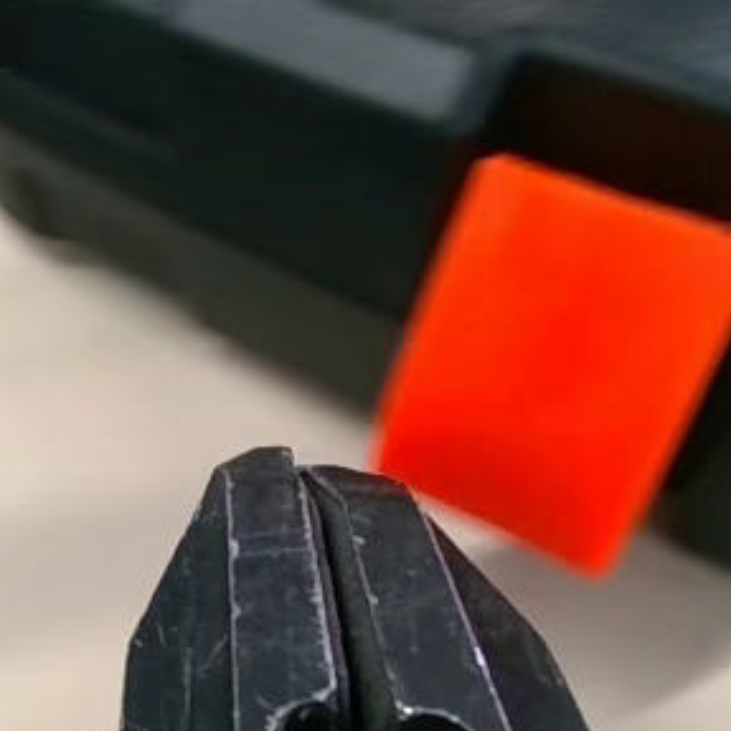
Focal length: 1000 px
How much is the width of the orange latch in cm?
3.1
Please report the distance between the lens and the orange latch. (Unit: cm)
10.6
